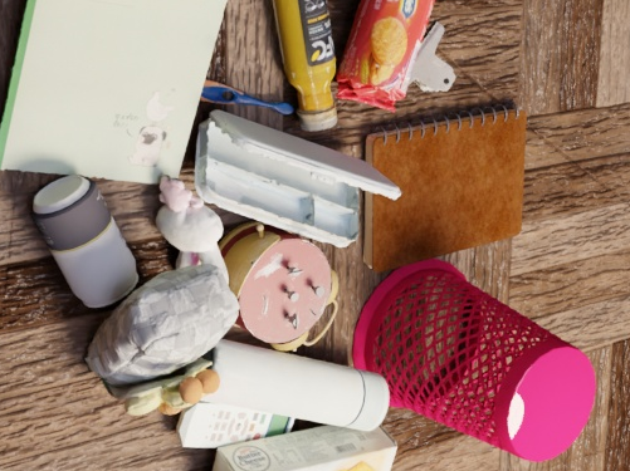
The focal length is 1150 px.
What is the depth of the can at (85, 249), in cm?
106.9
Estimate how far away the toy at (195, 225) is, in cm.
112.3
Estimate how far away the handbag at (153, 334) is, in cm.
107.8
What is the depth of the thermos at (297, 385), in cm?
122.6
